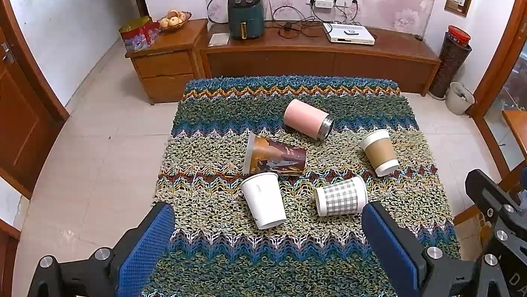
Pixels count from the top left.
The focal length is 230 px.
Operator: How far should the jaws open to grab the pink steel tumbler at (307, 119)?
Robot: 6.6cm
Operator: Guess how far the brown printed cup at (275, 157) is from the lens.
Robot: 42.7cm
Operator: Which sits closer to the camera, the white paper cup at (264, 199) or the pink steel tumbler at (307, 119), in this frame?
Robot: the white paper cup
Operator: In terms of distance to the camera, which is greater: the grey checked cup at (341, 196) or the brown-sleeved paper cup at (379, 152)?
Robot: the brown-sleeved paper cup
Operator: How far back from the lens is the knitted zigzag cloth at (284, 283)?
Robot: 34.2cm
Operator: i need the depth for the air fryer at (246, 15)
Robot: 126.2cm
